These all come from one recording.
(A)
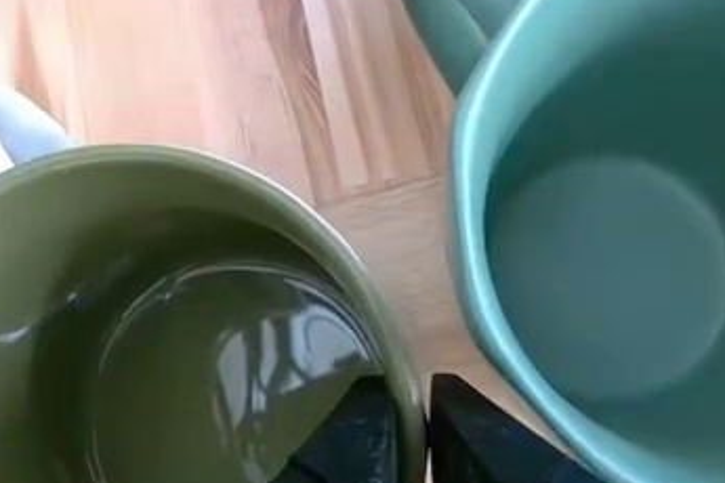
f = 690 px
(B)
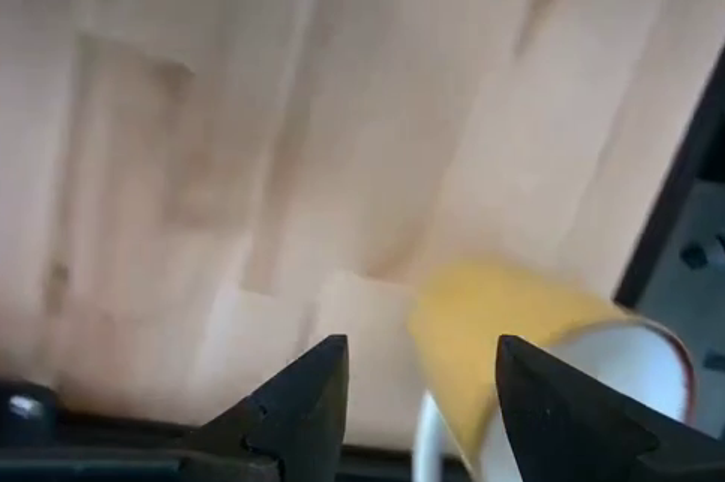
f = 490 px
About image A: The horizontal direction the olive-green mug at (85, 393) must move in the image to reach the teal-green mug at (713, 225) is right.
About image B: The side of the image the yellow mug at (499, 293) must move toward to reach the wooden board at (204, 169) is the left.
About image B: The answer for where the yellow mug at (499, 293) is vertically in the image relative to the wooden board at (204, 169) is down.
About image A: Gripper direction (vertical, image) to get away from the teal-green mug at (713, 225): down.
